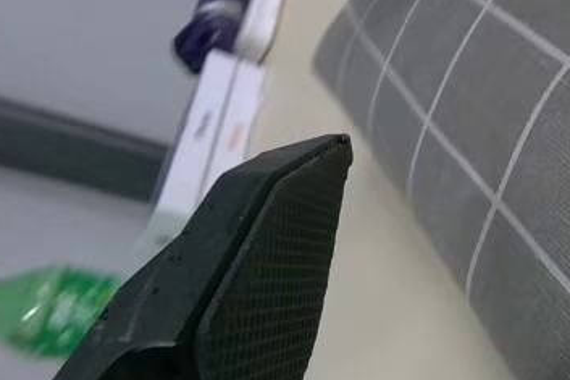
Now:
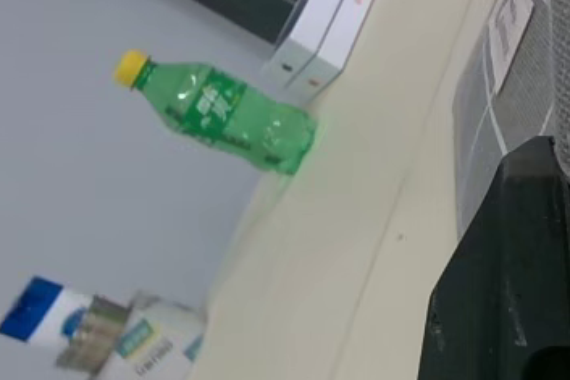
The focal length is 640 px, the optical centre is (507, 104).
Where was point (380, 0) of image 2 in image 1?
[256, 140]
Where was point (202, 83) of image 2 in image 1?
[54, 291]
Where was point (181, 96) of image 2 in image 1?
[27, 315]
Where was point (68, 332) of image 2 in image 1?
out of view
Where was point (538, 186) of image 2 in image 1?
on the gripper
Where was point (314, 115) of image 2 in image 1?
hidden
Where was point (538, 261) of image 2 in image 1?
on the gripper
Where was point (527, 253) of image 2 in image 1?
on the gripper
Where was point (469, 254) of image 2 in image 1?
on the gripper
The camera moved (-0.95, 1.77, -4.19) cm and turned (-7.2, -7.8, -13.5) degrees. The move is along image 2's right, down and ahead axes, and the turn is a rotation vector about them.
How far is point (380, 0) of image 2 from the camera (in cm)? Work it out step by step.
Same point in image 1: (256, 140)
Lens distortion: small
With the camera's turn undone = (256, 140) rotated by (7.2, 7.8, 13.5) degrees = (358, 13)
Disparity in x = 358 − 380 = -22 px
Pixels from centre = 358 − 507 = -149 px
Depth = (focal length × move right − pixels from centre × move ahead) ÷ disparity = (640 × (-0.95) − (-149) × (-4.19)) ÷ (-22) = (-608 − 624.31) ÷ (-22) = -1232.31 ÷ (-22) = 56.0 cm
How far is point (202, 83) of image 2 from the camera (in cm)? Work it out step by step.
Same point in image 1: (54, 291)
Lens distortion: too large to triangulate
Depth ≈ 47.9 cm
